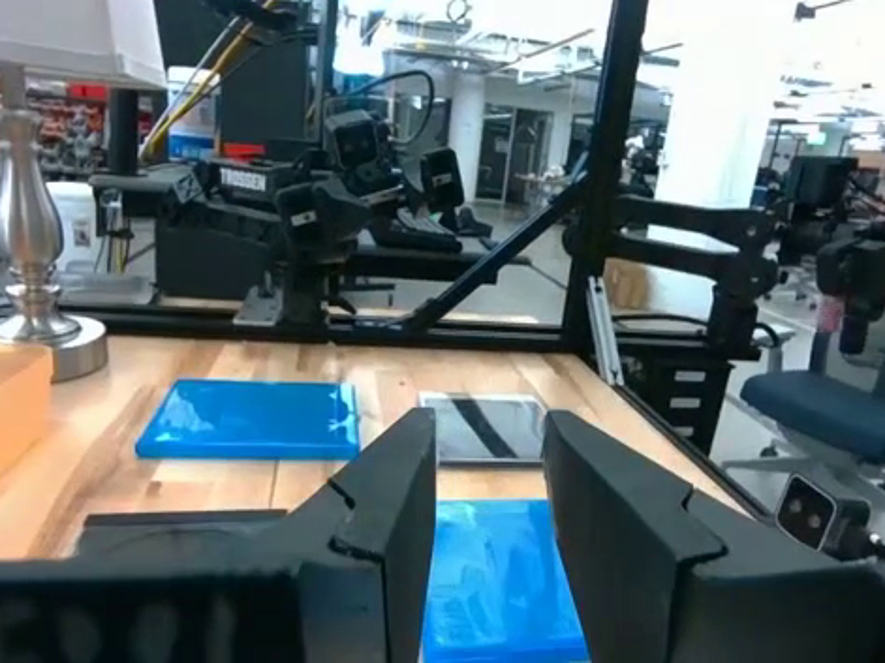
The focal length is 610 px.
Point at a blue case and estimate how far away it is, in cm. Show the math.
Location: (222, 419)
Opposite edges: (153, 418), (358, 422)
Size in pixels = sqrt((358 - 153)**2 + (422 - 418)**2) = 205 px
Physical size ~ 15.8 cm
Depth = focal length * physical size / size in pixels = 610 * 15.8 / 205 = 47.0 cm
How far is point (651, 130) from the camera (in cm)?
363.9
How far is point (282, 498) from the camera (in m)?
0.399
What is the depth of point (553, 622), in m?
0.306
